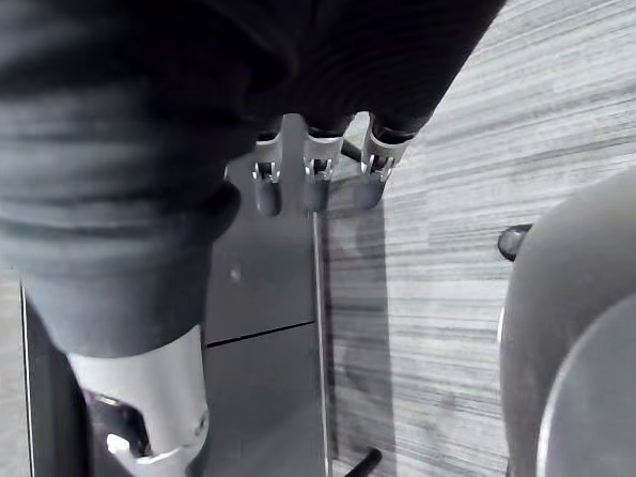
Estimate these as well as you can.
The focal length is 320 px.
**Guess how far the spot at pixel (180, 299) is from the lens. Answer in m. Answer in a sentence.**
I'd say 0.061 m.

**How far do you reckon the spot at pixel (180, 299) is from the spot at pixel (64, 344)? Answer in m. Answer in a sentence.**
I get 0.023 m.

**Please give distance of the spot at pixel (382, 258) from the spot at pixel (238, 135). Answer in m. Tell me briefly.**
Somewhere around 0.663 m.

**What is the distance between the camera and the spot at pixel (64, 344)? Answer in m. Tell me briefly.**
Close to 0.058 m.

